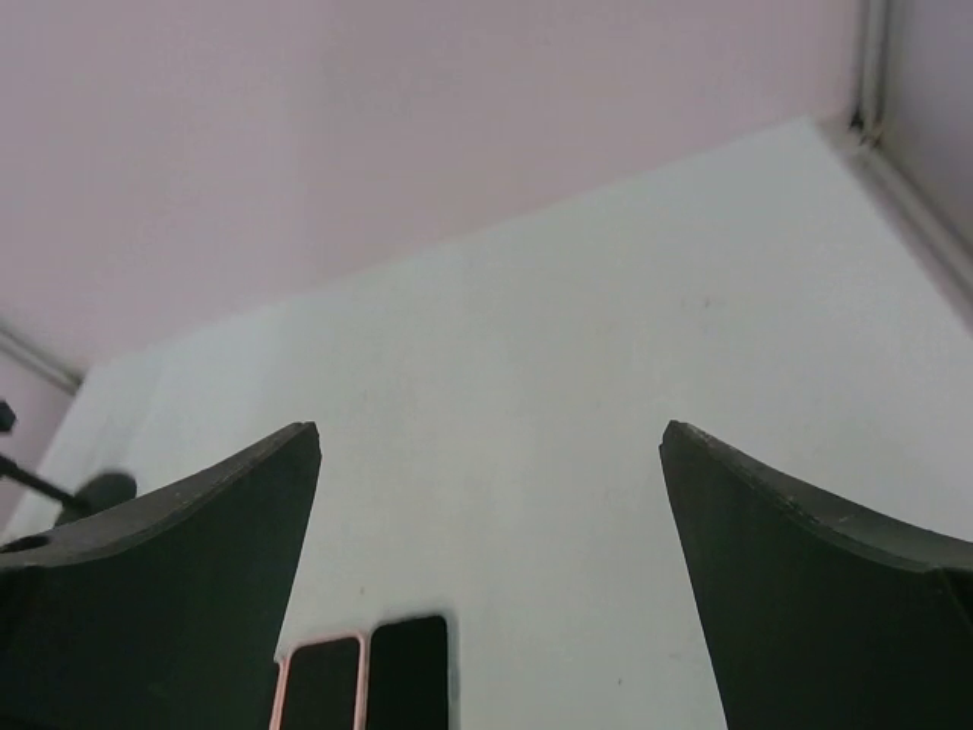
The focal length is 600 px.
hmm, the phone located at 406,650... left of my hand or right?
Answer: Left
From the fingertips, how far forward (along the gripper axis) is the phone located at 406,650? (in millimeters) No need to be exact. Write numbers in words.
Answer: Forty millimetres
